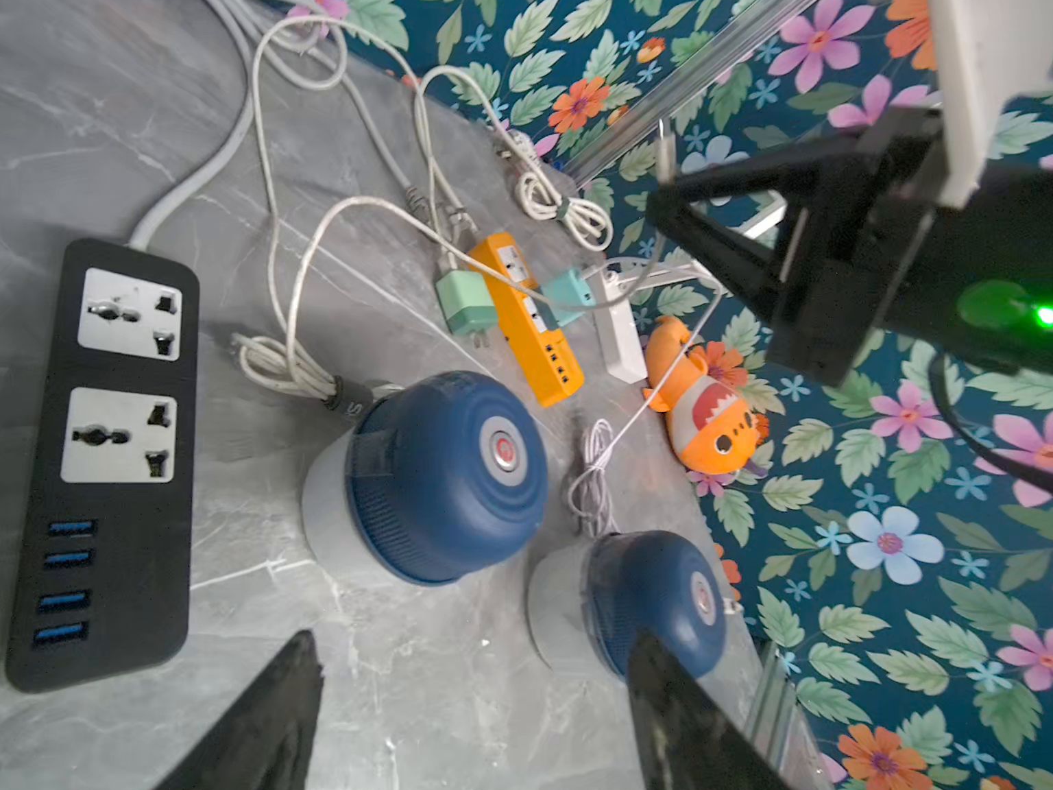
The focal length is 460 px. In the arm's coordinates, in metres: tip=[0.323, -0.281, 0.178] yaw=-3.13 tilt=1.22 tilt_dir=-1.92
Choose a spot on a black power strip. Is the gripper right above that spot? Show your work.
Black power strip: pixel (100, 612)
Spot straight below the gripper: (212, 691)
Error right in the image: about -0.052 m
Error up in the image: about 0.018 m
Image right, in the arm's axes = (cos(yaw), sin(yaw)) = (cos(-3.13), sin(-3.13)) = (-1.000, -0.012)
Image up, in the arm's axes = (-sin(yaw), cos(yaw)) = (0.012, -1.000)
Move = error right * image right + error up * image up = -0.052 * (-1.000, -0.012) + 0.018 * (0.012, -1.000) = (0.052, -0.017) m
Goal = tip + move = (0.323, -0.281) + (0.052, -0.017) = (0.375, -0.298) m
Length of the move = sqrt(0.052^2 + (-0.017)^2) = 0.055 m
Lined up (within 0.02 m)? 0.055 >= 0.02, so no
